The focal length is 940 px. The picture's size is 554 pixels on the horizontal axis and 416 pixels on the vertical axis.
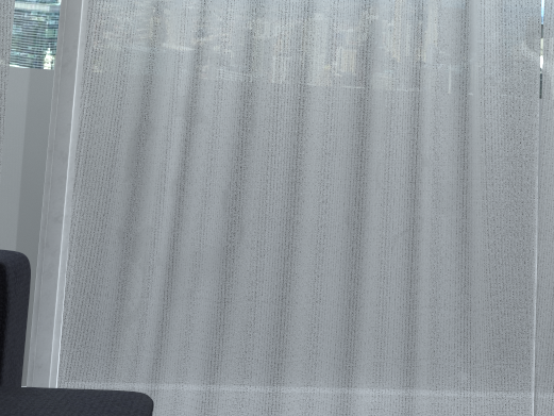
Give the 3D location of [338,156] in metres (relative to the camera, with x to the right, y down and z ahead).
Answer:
(0.15, -0.12, 2.29)

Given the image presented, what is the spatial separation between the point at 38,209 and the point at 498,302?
1152 millimetres

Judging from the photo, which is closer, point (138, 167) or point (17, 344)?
point (17, 344)

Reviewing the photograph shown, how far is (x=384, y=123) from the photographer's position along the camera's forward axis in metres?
2.30

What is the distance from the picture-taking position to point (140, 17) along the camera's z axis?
7.38ft

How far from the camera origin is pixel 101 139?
7.43 ft

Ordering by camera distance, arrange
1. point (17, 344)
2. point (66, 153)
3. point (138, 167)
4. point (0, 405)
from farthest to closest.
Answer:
point (66, 153) > point (138, 167) > point (17, 344) > point (0, 405)

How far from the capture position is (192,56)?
224 centimetres

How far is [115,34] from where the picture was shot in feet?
7.40

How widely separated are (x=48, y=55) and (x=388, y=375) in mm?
1149

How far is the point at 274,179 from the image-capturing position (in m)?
2.29

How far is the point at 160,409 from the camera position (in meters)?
2.29

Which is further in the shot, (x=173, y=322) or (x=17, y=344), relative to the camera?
(x=173, y=322)

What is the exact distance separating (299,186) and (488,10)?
650 mm

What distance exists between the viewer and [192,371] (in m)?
2.30

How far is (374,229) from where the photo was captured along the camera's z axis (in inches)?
90.3

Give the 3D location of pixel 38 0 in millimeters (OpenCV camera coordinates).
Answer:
(-604, -524, 2381)

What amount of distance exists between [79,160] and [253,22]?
0.52 meters

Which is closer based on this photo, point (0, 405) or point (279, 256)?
point (0, 405)

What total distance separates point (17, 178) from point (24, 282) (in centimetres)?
69

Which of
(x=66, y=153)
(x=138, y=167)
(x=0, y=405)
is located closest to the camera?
(x=0, y=405)

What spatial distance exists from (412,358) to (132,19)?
1.05m

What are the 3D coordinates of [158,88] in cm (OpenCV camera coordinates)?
(-28, -28, 223)
